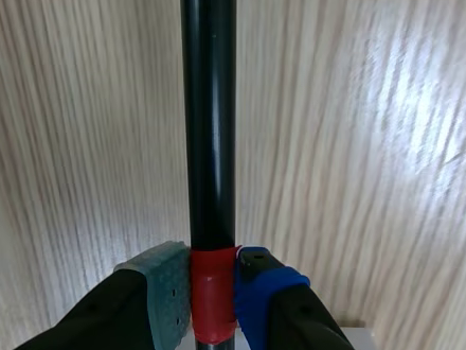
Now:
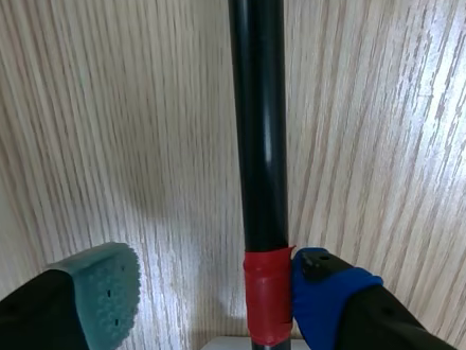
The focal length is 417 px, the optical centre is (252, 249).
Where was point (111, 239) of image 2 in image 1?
[97, 236]
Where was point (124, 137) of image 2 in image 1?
[110, 144]
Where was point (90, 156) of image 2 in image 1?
[79, 161]
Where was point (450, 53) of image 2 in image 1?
[391, 76]
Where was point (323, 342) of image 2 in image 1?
on the gripper
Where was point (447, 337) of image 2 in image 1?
[401, 325]
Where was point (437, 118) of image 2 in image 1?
[383, 130]
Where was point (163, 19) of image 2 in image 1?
[145, 43]
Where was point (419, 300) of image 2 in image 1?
[375, 292]
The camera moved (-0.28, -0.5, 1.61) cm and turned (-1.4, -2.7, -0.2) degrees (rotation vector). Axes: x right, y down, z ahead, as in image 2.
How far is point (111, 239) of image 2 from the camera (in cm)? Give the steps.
Same point in image 1: (97, 236)
Lens distortion: small
With the camera's turn undone = (97, 236) rotated by (1.4, 2.7, 0.2) degrees = (119, 226)
Parallax in y = 226 - 239 = -13 px
Pixels from centre = 226 - 249 = -23 px
Depth = (focal length * move down - pixels from centre * move ahead) / parallax = (417 * (-0.5) - (-23) * 1.61) / (-13) = (-208.5 - (-37.03)) / (-13) = -171.47 / (-13) = 13.2 cm
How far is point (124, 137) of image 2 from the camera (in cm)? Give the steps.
Same point in image 1: (110, 144)
Lens distortion: small
With the camera's turn undone = (110, 144) rotated by (1.4, 2.7, 0.2) degrees = (131, 134)
Parallax in x = 131 - 124 = 7 px, too small to triangulate
Depth ~ 11.6 cm
